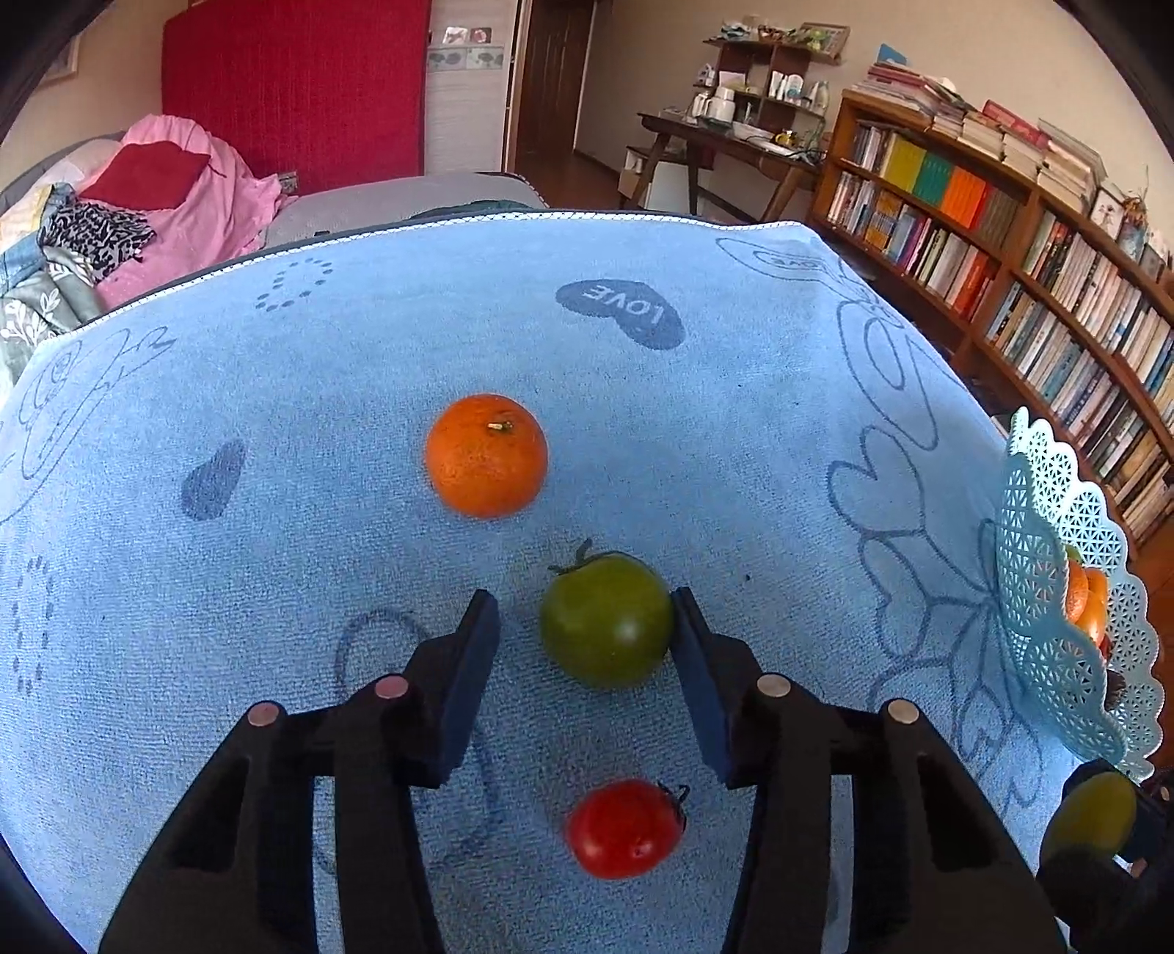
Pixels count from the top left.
<question>Which one is farther, camera-wise: the blue towel at (771,456) or the red tomato at (624,828)?
[a] the red tomato
[b] the blue towel</question>
<answer>[b]</answer>
<question>How wide is the green tomato at (606,624), for grasping purposes?
[a] 34 millimeters
[b] 74 millimeters
[c] 160 millimeters</question>
<answer>[a]</answer>
<question>Could you work out the distance between the red tomato at (624,828) and the green tomato at (606,624)?
[a] 50 millimeters
[b] 15 millimeters
[c] 27 millimeters
[d] 90 millimeters</question>
<answer>[a]</answer>
<question>what depth is the green tomato at (606,624) at
[a] 103 millimeters
[b] 204 millimeters</question>
<answer>[a]</answer>
